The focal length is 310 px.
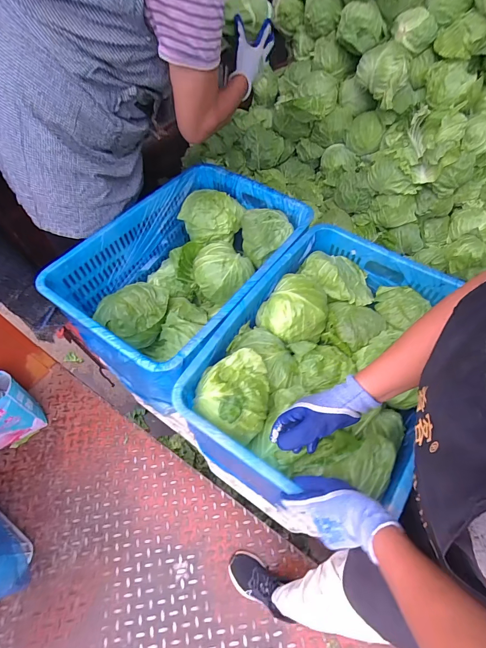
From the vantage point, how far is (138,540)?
1007mm

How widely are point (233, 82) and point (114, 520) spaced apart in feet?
4.443

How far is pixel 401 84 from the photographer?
1.177 metres

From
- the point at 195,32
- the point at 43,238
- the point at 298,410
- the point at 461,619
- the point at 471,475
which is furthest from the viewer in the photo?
the point at 43,238

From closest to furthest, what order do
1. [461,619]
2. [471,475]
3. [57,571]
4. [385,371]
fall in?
[471,475] < [461,619] < [385,371] < [57,571]

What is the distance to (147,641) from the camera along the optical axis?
873 mm

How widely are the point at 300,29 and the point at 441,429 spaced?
5.539 ft

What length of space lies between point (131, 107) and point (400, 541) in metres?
0.899

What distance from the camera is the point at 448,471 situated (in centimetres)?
24.9

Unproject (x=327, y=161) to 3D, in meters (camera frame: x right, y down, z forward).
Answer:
(0.390, -0.739, 1.472)

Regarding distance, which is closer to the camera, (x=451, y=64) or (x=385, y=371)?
(x=385, y=371)

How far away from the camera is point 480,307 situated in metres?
0.287

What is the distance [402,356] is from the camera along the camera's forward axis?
1.389 ft

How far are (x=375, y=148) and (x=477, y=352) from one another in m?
1.396

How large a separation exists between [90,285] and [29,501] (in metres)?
0.807

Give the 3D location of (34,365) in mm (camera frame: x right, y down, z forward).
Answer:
(-804, 163, 1227)

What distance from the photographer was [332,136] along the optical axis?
1.408 metres

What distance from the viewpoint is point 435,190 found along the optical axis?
1.242 metres

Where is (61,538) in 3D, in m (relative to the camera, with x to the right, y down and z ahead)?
(-0.589, 0.701, 1.006)

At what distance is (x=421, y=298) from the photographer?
0.753 metres

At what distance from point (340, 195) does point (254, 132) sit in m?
0.452

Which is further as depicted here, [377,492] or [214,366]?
[214,366]

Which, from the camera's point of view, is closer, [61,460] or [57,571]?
[57,571]
